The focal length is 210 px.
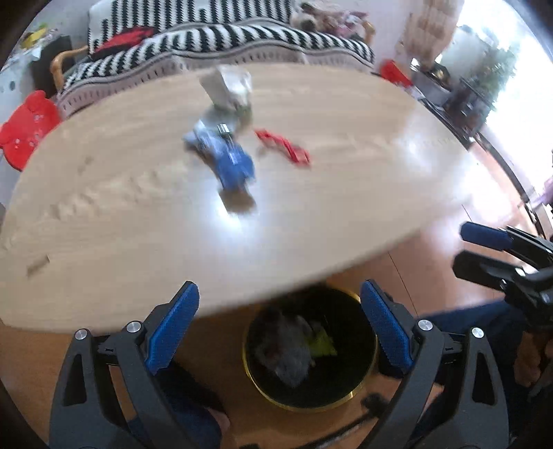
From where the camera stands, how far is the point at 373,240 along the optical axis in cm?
21.4

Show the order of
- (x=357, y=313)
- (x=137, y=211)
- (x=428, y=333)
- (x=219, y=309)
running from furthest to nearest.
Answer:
(x=357, y=313) → (x=137, y=211) → (x=219, y=309) → (x=428, y=333)

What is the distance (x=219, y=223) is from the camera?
0.202m

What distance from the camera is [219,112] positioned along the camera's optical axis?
280mm

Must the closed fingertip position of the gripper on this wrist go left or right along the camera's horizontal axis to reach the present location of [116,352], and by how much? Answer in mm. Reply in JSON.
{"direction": "left", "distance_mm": 58}

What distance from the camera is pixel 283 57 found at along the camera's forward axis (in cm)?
73.9

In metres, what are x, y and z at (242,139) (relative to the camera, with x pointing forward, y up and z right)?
(0.270, 0.116, -0.047)

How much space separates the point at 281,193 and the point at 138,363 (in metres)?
0.206

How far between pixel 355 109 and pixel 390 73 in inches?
81.33

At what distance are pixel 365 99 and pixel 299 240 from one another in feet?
1.361

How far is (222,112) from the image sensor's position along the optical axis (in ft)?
0.916

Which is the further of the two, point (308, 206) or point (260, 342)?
point (260, 342)

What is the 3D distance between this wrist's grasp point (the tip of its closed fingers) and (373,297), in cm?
6.0

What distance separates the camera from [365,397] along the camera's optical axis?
449mm

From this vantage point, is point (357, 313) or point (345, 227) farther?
point (357, 313)

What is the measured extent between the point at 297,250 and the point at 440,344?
15.3cm

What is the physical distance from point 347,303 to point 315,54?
103.6cm

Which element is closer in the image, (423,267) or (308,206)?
(308,206)

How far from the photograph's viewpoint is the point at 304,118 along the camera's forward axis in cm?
31.4

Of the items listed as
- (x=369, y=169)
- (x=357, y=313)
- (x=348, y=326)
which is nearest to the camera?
(x=369, y=169)

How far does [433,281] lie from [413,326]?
861 millimetres

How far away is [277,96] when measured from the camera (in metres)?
0.347

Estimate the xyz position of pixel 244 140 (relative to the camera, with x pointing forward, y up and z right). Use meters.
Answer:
(0.269, 0.112, -0.044)

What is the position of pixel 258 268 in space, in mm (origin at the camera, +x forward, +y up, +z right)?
(185, -39, -17)

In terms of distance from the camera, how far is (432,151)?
0.345m

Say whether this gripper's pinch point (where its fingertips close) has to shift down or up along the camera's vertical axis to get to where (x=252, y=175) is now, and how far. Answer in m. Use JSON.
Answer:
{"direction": "up", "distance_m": 0.081}

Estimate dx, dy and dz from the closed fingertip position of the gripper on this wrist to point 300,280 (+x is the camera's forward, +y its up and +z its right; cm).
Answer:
(5.3, -1.6, 2.1)
